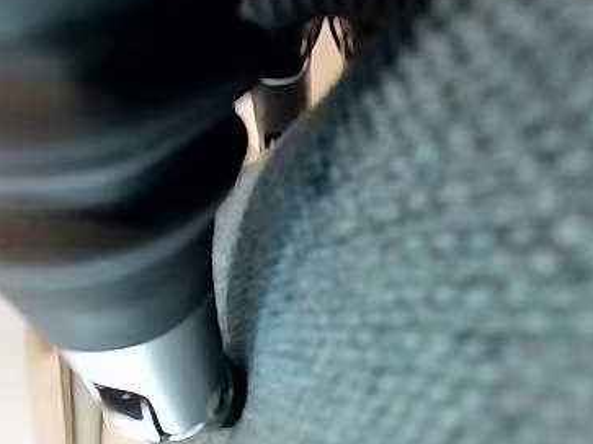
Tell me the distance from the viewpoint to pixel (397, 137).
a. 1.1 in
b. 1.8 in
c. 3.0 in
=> c.
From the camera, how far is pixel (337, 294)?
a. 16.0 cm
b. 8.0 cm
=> b.
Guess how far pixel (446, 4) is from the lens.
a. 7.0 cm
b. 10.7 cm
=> a.
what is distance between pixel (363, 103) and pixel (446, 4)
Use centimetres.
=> 1.7 cm.
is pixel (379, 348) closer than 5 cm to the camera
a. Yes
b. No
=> b.
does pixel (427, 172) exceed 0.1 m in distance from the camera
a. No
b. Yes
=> a.
